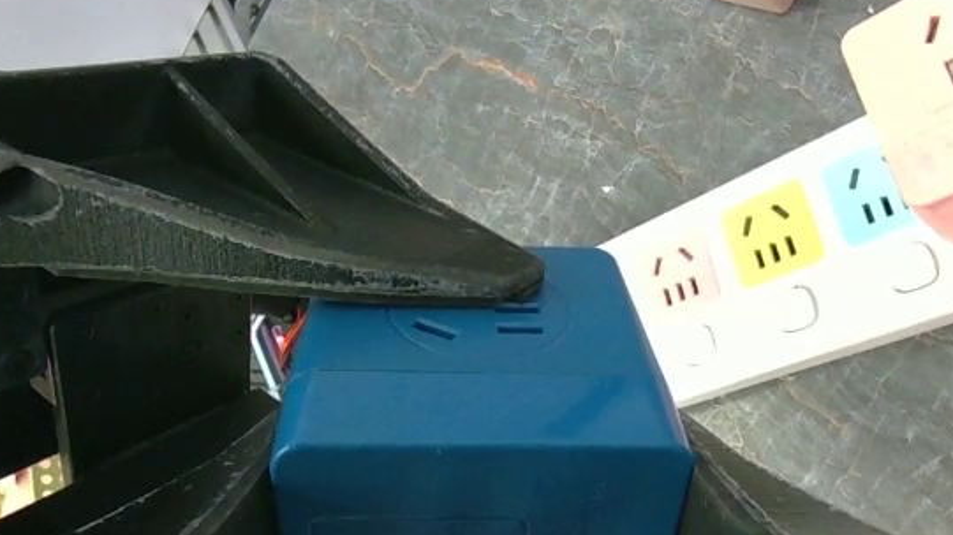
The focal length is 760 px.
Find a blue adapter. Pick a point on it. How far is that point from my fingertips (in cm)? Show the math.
Where the fingertips would meet: at (483, 414), depth ≈ 15.0 cm
Blue adapter: at (481, 456), depth ≈ 10.4 cm
Ahead = object depth - fingertip depth = 10.4 - 15.0 = -4.6 cm
Right of the fingertips ≈ 0.0 cm
Down from the fingertips ≈ 0.1 cm
Distance = √(ahead² + right² + down²) = √((-4.6)² + 0.0² + 0.1²) = 4.6 cm
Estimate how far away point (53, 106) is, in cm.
12.5
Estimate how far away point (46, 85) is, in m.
0.123
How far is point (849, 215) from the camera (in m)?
0.274
